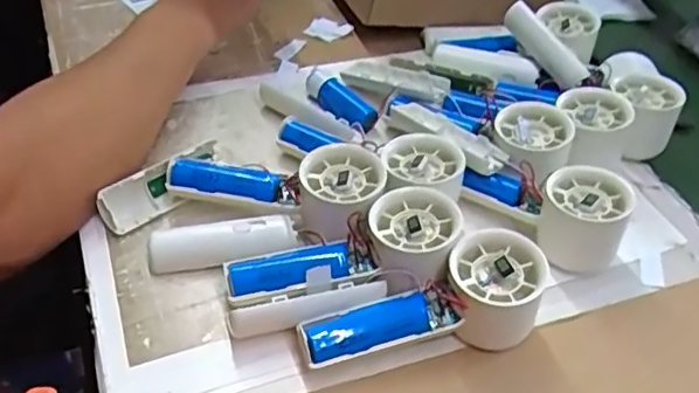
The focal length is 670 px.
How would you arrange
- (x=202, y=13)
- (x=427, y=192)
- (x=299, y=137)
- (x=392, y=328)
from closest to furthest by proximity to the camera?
(x=392, y=328) < (x=427, y=192) < (x=299, y=137) < (x=202, y=13)

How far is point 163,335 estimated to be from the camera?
0.402 meters

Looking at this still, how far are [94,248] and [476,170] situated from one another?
0.871ft

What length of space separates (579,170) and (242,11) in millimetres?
327

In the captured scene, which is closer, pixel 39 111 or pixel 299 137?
pixel 39 111

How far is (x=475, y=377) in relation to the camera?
15.77 inches

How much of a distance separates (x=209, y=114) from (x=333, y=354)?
256mm

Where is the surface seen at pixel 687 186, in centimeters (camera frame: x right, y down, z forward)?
(27.9, -0.8, 54.8)

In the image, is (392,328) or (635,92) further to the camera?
(635,92)

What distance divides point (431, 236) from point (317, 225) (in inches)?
3.04

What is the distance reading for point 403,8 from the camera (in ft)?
2.089

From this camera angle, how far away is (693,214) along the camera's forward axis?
20.54 inches

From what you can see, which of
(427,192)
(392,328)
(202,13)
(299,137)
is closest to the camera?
(392,328)

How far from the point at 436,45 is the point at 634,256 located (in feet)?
0.863

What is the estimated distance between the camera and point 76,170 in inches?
16.63

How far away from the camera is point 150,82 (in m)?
0.489

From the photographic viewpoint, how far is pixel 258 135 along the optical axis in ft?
1.774

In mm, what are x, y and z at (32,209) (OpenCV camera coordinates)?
(-193, 8, 404)

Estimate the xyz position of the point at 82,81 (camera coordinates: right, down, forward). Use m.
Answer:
(-0.186, -0.080, 0.465)

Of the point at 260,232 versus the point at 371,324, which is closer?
the point at 371,324

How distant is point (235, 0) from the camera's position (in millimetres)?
586

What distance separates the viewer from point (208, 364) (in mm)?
394

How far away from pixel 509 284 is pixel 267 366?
0.496ft
